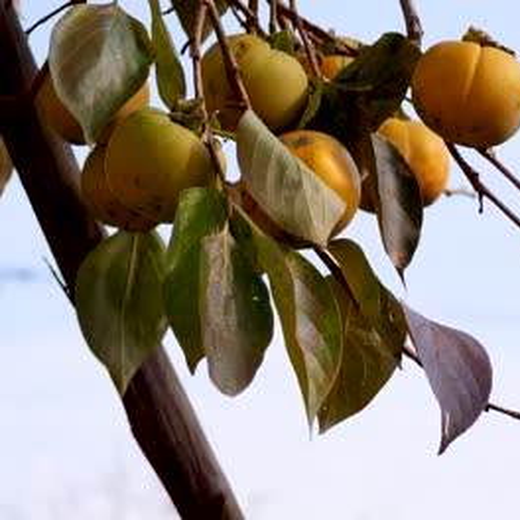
Along the viewing direction, how far away is the unripe persimmon at (471, 93)? [metres] A rough figure will do.

1.6

Roughly how far is the bare twig at (519, 221) from the green leaf at (306, 322) in the actual scene? [metres] A rough figure will do.

0.4

How far from the camera would you say the green leaf at (306, 322) is? [metres] A rough figure will do.

1.4

what length is the green leaf at (306, 322)
[metres] A rough figure will do.

0.1

